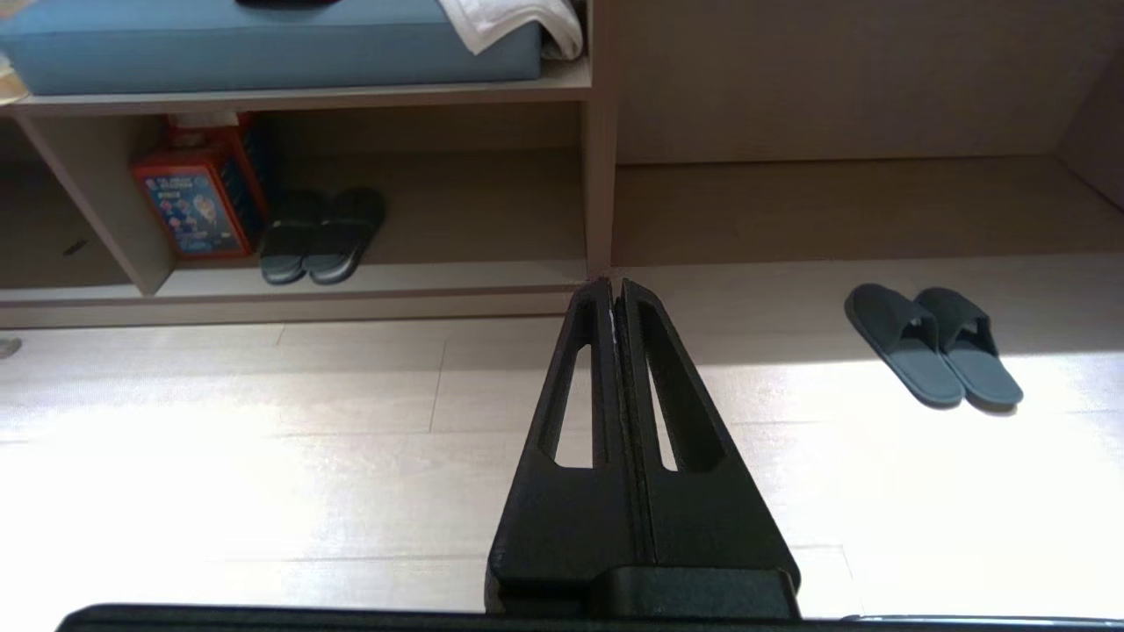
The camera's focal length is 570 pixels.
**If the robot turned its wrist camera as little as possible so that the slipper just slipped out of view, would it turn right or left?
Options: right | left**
left

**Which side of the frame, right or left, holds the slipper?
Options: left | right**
right

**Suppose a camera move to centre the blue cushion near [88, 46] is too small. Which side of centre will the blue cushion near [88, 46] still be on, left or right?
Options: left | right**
left

